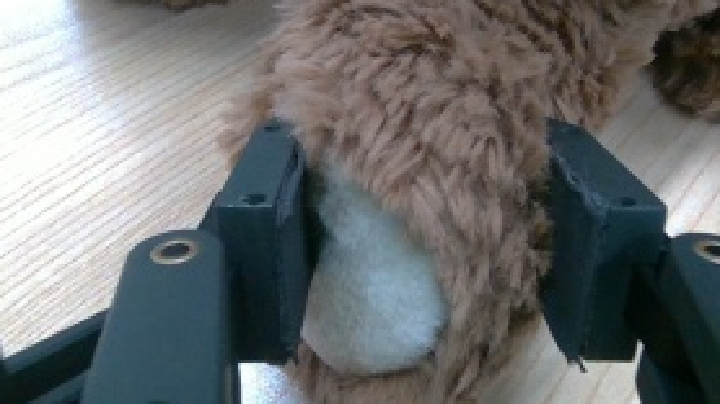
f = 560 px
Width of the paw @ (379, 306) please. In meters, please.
Close to 0.019 meters.

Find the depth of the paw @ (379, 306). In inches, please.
The camera is 3.3 inches from the paw @ (379, 306).

